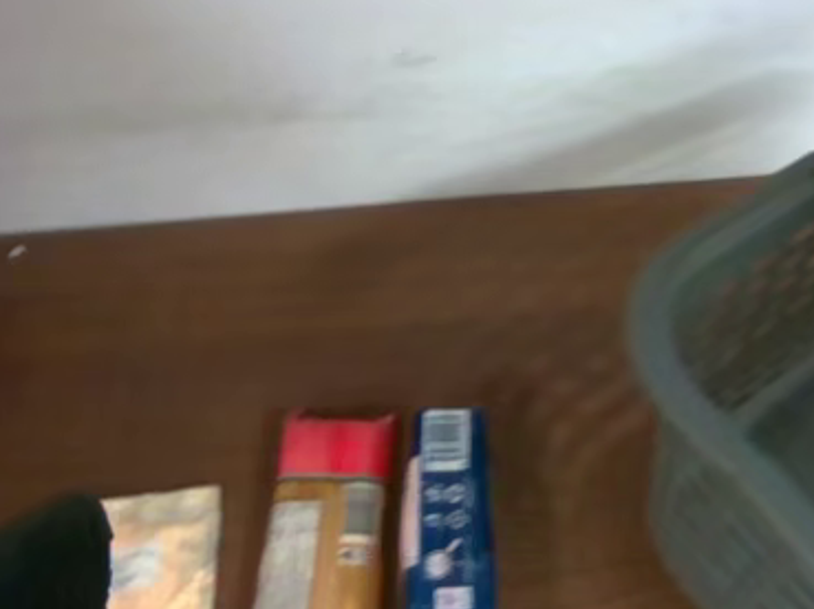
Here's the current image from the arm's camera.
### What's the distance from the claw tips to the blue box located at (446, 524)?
about 0.400 m

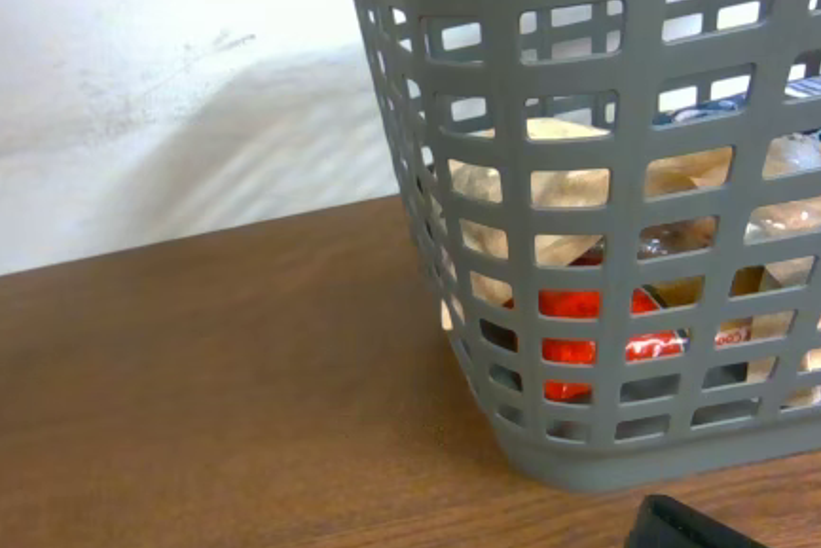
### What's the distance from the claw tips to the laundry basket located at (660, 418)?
about 0.231 m

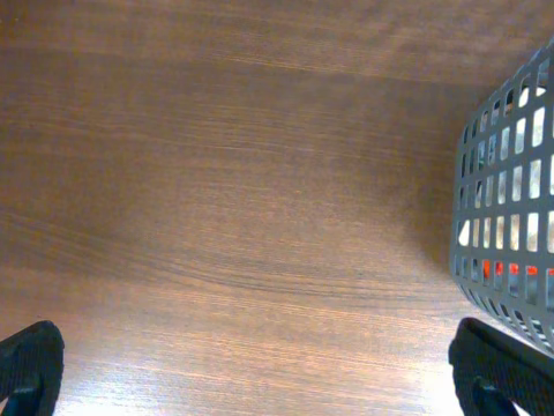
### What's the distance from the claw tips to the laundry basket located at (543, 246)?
about 0.206 m

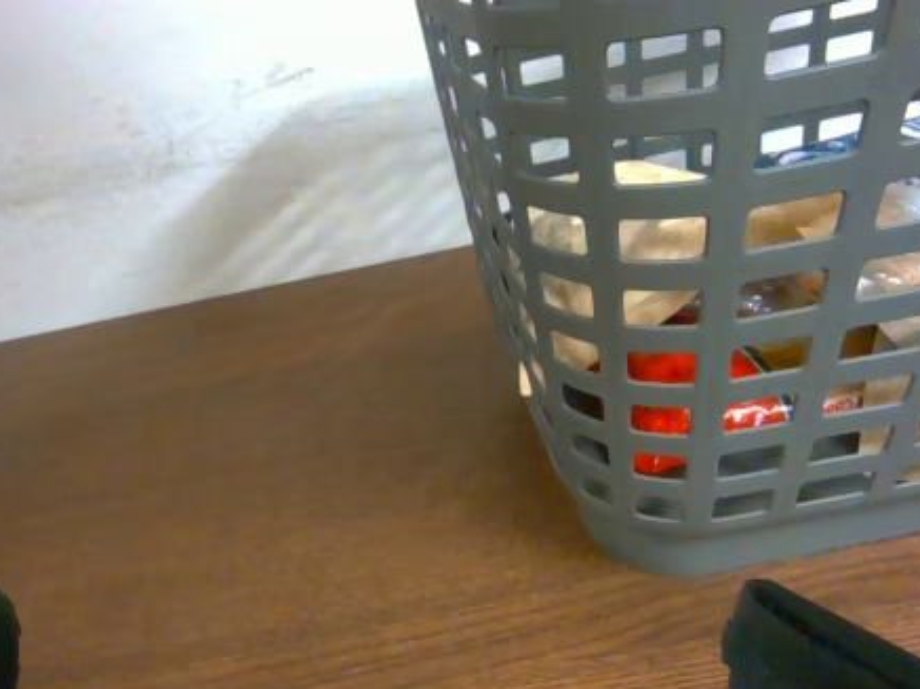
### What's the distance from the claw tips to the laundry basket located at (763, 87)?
about 0.148 m

